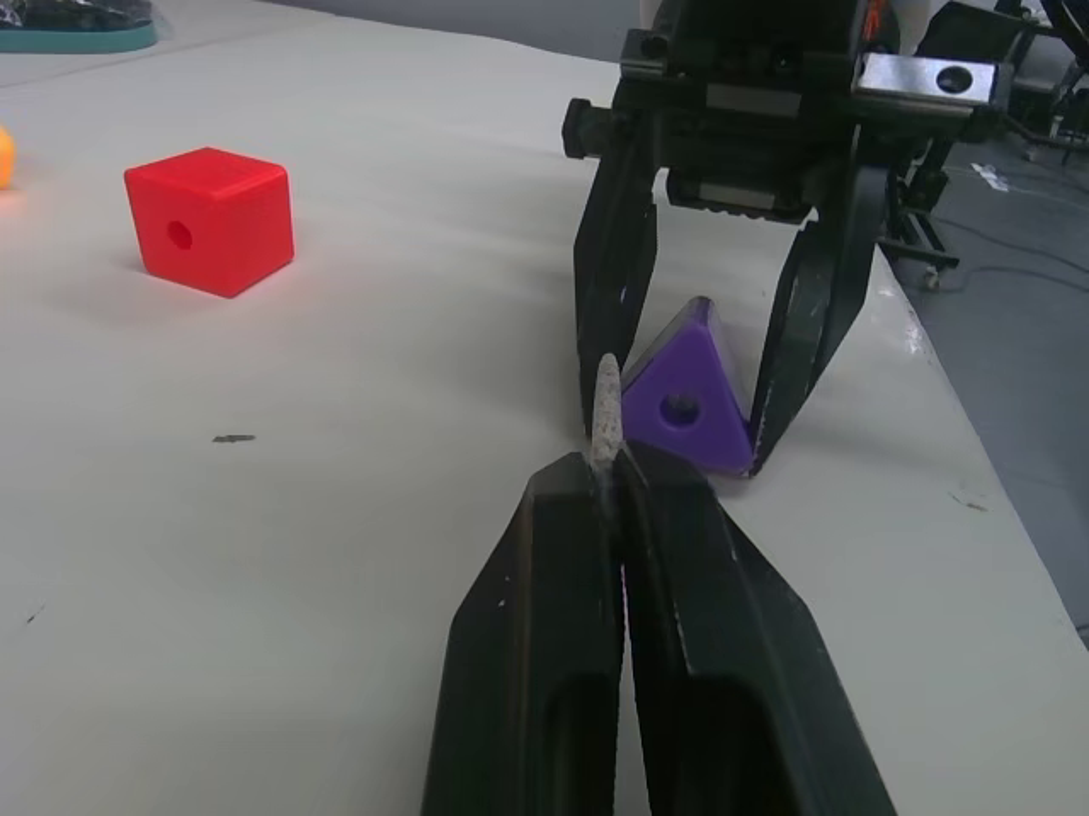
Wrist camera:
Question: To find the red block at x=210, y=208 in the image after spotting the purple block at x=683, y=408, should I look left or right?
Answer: Left

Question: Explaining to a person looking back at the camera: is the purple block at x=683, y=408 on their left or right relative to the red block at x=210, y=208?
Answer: Left

